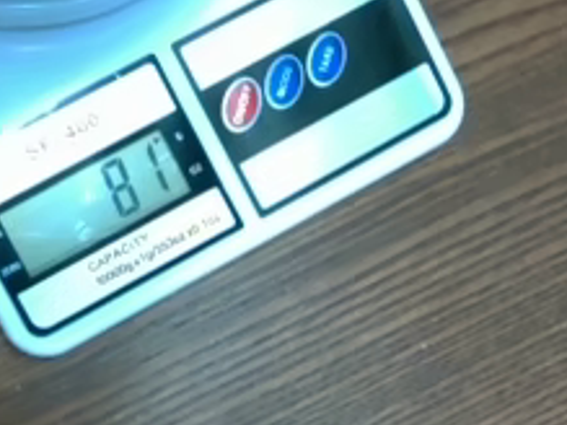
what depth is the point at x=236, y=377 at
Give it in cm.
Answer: Approximately 25.3 cm.
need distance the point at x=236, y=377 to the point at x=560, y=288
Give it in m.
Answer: Approximately 0.106 m.
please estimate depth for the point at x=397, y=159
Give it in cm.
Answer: Approximately 25.9 cm.
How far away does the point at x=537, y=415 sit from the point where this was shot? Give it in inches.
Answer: Approximately 10.9 in.
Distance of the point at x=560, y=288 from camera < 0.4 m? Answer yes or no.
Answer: Yes.
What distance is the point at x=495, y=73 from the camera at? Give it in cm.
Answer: Approximately 28.7 cm.
